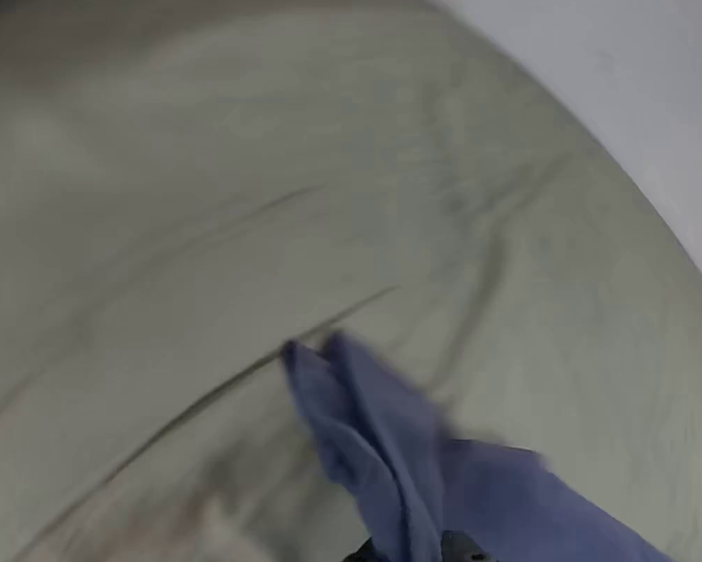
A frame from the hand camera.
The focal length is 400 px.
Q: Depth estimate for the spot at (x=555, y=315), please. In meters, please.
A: I'd estimate 0.314 m.
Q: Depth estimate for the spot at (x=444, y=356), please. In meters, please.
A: I'd estimate 0.234 m.
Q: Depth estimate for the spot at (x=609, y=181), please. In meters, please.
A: I'd estimate 0.684 m.
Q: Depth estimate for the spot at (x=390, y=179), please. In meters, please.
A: I'd estimate 0.312 m.
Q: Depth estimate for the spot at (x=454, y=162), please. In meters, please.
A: I'd estimate 0.377 m.
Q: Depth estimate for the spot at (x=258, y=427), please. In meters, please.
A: I'd estimate 0.167 m.
